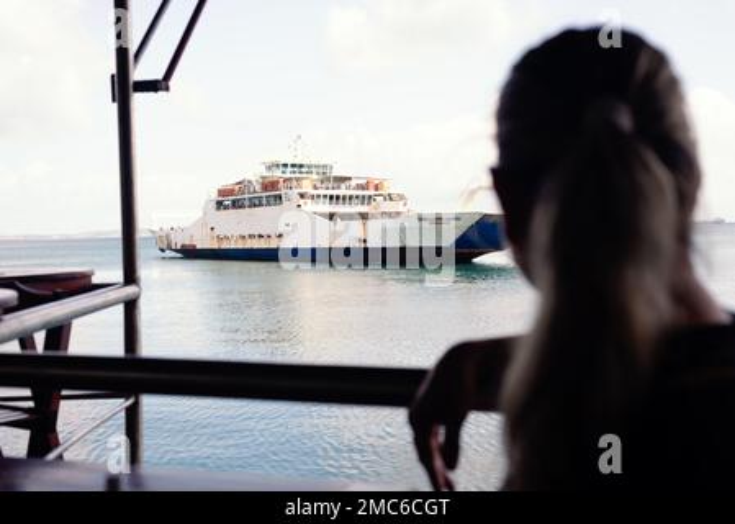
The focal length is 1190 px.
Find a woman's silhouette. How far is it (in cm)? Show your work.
Pixel: (595, 284)
Edge pixels: (591, 487), (598, 28)
Apparent size = sqrt((598 - 591)^2 + (487 - 28)^2) = 459 px
True size ≈ 41.0 cm
Depth = focal length * true size / apparent size = 1190 * 41.0 / 459 = 106.3 cm
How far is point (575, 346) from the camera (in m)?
1.054
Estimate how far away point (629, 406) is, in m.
1.059
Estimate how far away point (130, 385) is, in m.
1.529
